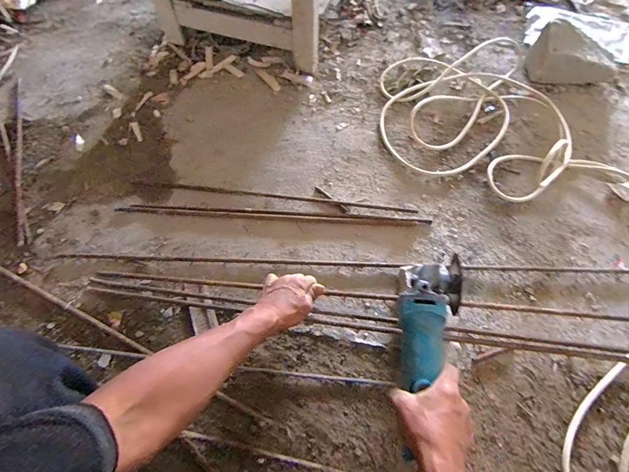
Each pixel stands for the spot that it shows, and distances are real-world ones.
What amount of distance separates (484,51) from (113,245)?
3.548 feet

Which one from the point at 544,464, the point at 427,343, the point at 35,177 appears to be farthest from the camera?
the point at 35,177

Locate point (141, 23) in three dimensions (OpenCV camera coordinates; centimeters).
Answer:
(-53.2, -65.6, 104.0)

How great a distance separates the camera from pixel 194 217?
2.417 feet

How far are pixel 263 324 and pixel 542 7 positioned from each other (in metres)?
1.22

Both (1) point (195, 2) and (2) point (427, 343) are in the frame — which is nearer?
(2) point (427, 343)

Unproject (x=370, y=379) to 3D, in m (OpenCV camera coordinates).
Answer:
(0.097, 0.249, 0.583)

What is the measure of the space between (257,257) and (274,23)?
615 mm

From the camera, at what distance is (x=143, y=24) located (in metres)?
1.04

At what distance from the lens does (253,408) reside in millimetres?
568

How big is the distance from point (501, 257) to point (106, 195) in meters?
0.88

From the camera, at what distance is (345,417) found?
1.834 ft

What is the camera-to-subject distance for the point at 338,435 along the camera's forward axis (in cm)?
54.9

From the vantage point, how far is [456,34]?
0.98 metres

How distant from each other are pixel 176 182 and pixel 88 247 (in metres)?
0.23

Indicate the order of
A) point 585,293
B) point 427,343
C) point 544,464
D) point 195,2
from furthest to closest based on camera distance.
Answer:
point 195,2, point 585,293, point 544,464, point 427,343

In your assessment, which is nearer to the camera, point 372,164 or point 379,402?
point 379,402

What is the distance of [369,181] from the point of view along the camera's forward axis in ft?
2.52

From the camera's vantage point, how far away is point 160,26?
99.7cm

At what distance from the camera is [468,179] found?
0.77m

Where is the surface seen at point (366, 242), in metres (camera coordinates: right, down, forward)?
(0.108, 0.014, 0.699)

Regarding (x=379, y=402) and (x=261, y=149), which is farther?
(x=261, y=149)

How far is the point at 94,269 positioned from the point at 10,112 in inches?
22.19
